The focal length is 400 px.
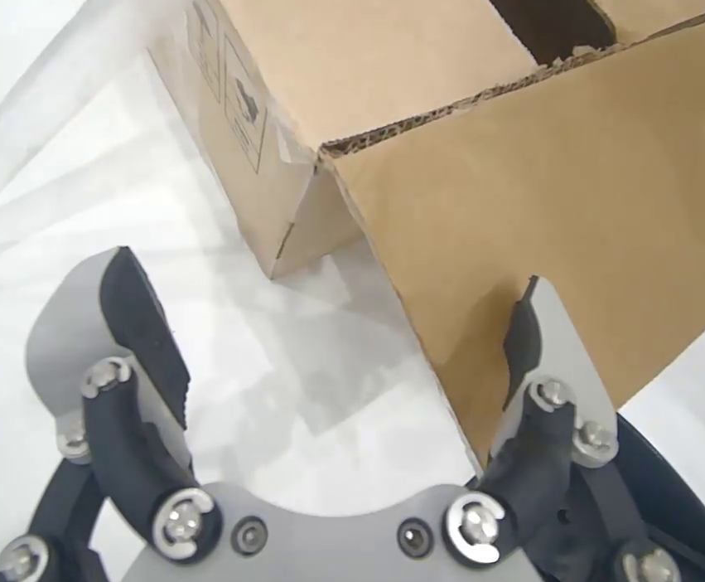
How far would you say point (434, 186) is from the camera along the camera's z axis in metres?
0.128

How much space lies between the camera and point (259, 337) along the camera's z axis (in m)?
0.261

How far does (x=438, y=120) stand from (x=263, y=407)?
19.7cm

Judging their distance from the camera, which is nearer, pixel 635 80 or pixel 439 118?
pixel 439 118

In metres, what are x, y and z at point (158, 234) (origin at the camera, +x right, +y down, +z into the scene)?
(-0.130, -0.038, 0.255)

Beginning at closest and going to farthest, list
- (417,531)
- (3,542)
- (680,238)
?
1. (417,531)
2. (680,238)
3. (3,542)

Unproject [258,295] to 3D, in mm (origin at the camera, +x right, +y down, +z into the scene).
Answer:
(-64, 3, 266)

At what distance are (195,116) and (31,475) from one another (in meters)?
0.226

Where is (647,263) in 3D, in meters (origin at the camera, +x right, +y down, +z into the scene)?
(0.113, -0.011, 0.155)

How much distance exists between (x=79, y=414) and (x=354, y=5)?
15.6 cm

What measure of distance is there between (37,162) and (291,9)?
221 millimetres

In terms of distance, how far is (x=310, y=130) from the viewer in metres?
0.120

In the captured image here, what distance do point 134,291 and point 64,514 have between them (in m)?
0.051

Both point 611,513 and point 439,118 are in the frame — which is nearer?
point 611,513

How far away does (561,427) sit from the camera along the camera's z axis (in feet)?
0.270

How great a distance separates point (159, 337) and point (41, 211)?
210 millimetres

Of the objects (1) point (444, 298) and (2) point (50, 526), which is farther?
(1) point (444, 298)

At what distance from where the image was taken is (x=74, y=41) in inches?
5.23

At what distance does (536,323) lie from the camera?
4.19 inches

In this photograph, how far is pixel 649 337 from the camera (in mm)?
151

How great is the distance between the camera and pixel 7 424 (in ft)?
0.686

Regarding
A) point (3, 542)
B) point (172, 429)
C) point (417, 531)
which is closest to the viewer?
point (417, 531)

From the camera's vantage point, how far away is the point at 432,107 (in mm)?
138
